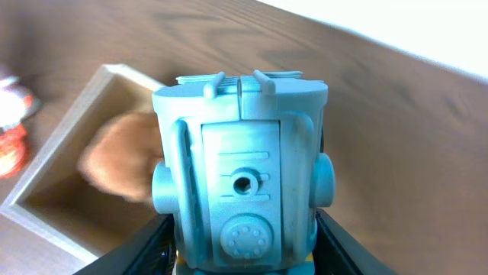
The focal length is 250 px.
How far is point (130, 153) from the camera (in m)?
0.284
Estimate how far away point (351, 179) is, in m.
0.369
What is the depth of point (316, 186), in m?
0.070
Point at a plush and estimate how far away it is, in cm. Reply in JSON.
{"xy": [120, 156], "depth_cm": 28.4}
